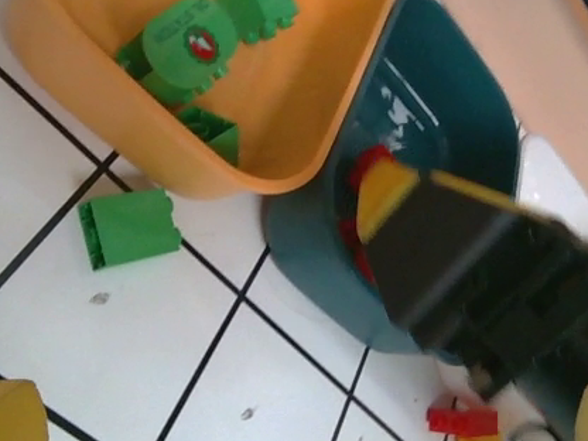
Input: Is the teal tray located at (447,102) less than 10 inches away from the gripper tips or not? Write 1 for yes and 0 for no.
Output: 0
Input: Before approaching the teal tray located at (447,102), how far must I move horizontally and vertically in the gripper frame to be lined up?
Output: 4.6 inches to the right, 2.2 inches down
